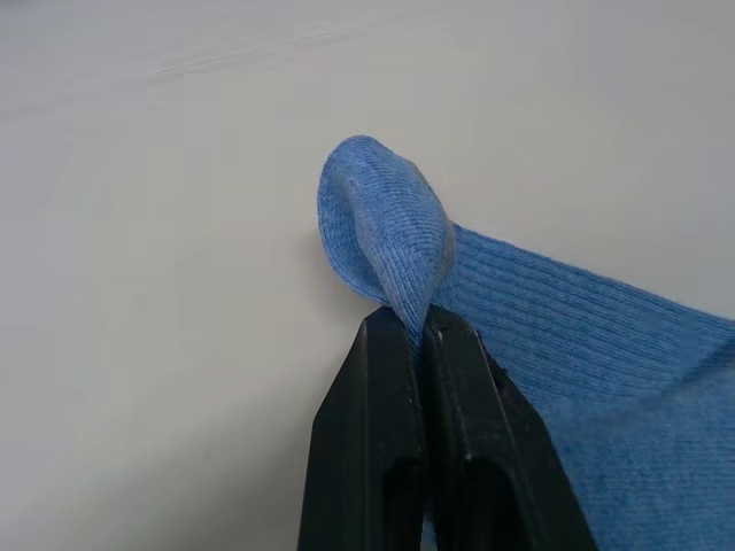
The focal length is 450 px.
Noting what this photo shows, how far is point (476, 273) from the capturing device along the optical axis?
0.11 meters

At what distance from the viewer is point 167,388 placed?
0.10 m

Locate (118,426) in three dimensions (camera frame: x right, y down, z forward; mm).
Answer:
(-55, 34, 100)

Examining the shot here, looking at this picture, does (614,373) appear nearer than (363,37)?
Yes

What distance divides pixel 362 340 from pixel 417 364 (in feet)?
0.04

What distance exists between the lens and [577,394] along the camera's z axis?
103mm

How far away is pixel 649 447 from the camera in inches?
3.63

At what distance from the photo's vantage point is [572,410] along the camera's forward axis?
10.0 cm

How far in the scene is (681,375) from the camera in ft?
0.36

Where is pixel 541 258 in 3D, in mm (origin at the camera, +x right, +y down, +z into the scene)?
(43, -4, 111)

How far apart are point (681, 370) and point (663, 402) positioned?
13 mm

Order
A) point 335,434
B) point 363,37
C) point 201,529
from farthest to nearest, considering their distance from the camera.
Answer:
point 363,37
point 201,529
point 335,434

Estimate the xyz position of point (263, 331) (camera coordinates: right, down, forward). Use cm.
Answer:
(-2.6, 1.4, 11.3)

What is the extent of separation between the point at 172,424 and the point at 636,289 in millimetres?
115

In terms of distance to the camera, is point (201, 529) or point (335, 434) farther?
point (201, 529)

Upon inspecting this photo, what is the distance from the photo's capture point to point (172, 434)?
0.10m

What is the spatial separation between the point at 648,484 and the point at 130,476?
0.340ft

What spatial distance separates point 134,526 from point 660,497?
10.2 centimetres

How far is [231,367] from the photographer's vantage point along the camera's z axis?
0.354 ft

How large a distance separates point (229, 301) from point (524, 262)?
0.07 meters

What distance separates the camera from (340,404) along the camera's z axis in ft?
0.21

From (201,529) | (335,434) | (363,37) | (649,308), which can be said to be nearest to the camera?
(335,434)

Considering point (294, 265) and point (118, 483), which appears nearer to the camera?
point (118, 483)
